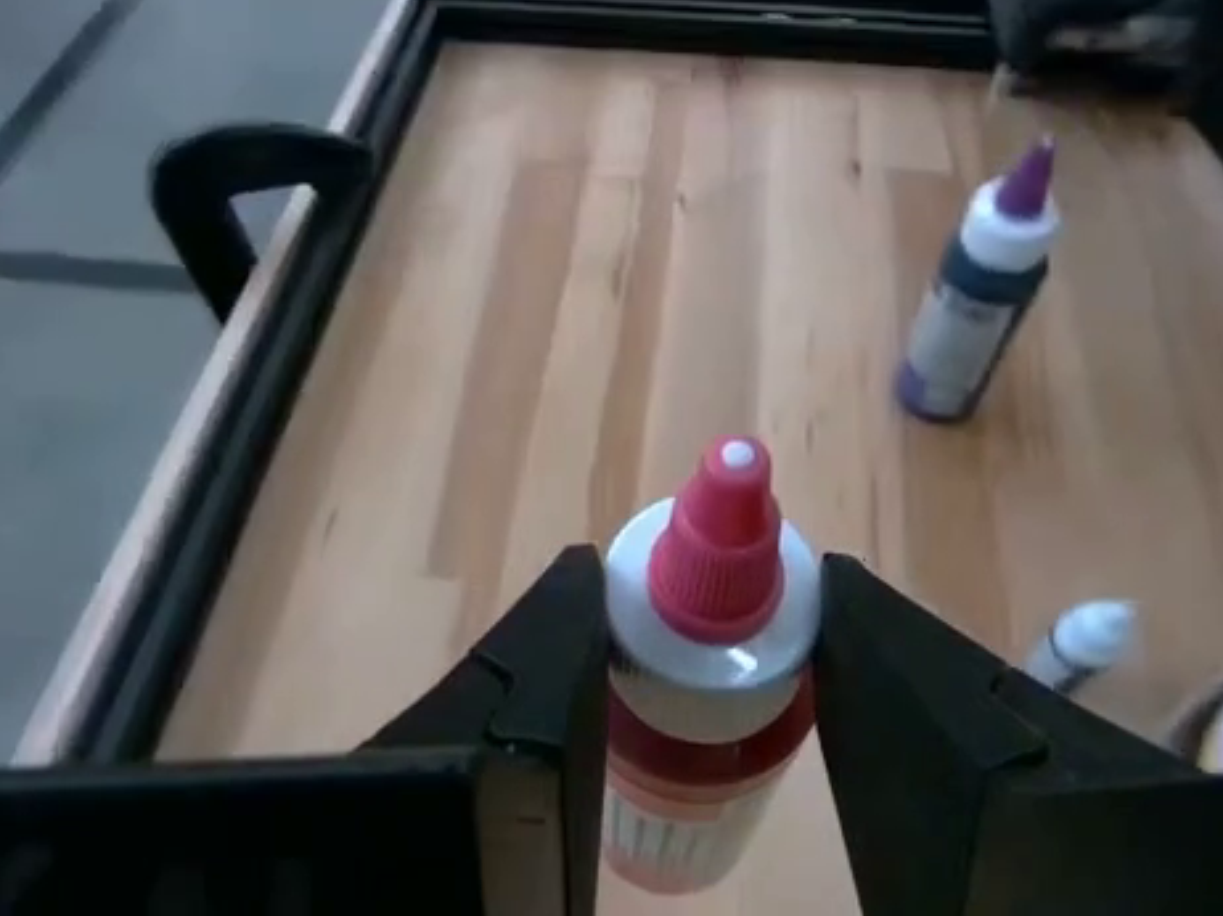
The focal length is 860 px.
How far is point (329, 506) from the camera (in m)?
0.318
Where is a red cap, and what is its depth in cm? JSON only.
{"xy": [713, 575], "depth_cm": 8.8}
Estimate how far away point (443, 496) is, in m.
0.320
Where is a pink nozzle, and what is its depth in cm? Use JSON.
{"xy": [1025, 189], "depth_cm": 25.9}
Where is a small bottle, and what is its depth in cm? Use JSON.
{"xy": [978, 300], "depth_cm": 28.3}
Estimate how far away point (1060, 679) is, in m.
0.270
